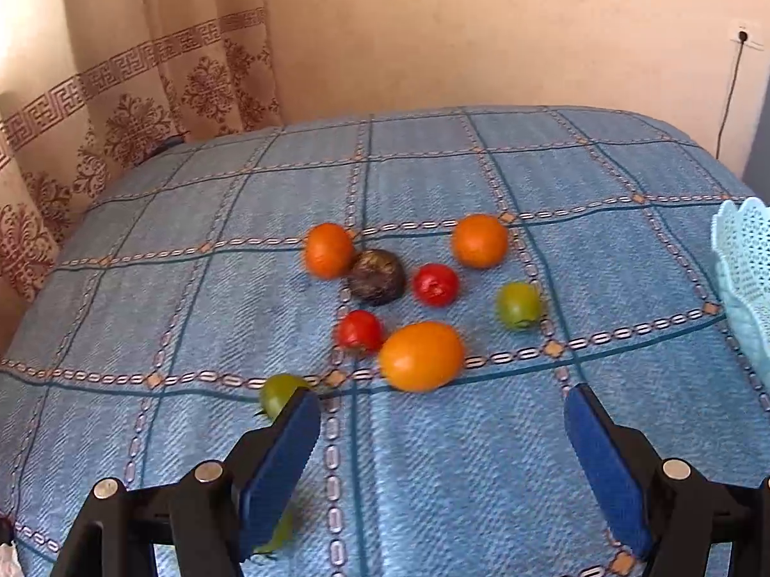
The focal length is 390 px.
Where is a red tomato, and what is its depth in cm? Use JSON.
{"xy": [437, 284], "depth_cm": 23.7}
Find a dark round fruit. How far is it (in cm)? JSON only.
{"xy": [376, 278], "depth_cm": 24.2}
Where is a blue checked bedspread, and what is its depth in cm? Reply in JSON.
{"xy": [454, 558], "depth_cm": 14.3}
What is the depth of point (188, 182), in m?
0.369
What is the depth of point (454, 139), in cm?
42.5
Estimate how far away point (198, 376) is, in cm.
20.2
